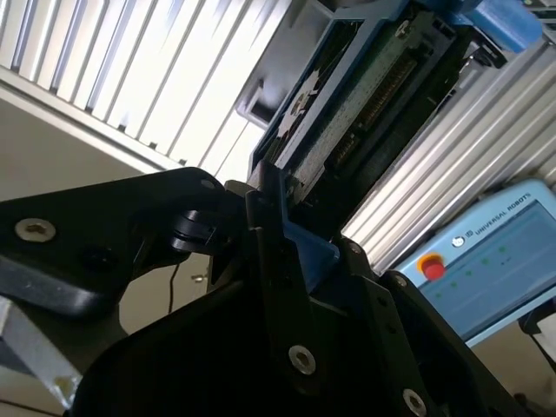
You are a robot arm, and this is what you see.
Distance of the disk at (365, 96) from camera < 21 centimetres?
yes
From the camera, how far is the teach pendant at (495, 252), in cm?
approx. 48.1 centimetres
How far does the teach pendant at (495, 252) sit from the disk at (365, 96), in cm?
approx. 46.1 centimetres
